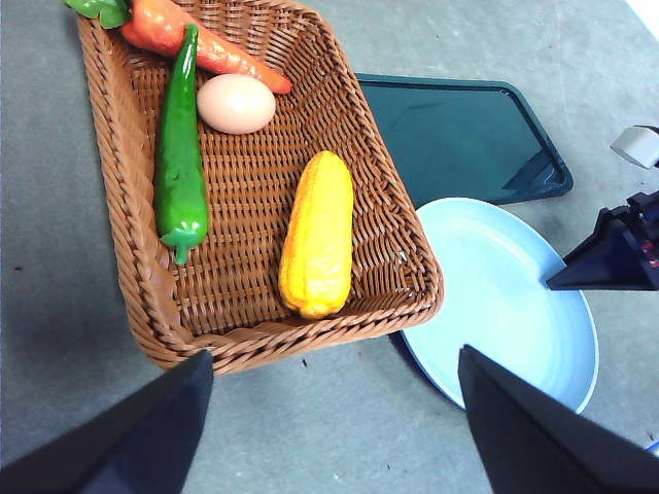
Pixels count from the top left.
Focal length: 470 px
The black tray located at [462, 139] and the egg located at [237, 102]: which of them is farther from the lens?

Of the black tray located at [462, 139] and the egg located at [237, 102], the one sitting further away is the black tray.

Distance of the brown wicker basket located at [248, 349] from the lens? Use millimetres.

From the viewpoint of this photo, the brown wicker basket located at [248, 349] is 244 millimetres away.

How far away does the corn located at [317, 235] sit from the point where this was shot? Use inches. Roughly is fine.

The corn located at [317, 235] lies at roughly 12 inches from the camera.

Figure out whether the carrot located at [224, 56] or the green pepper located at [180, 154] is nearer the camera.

In the depth comparison of the green pepper located at [180, 154] and the carrot located at [224, 56], the closer one is the green pepper.

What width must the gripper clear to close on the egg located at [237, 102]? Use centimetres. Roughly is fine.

The breadth of the egg located at [237, 102] is about 6 centimetres.

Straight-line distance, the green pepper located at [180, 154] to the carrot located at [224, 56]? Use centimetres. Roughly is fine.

Between the green pepper located at [180, 154] and the carrot located at [224, 56], the distance is 10 centimetres.

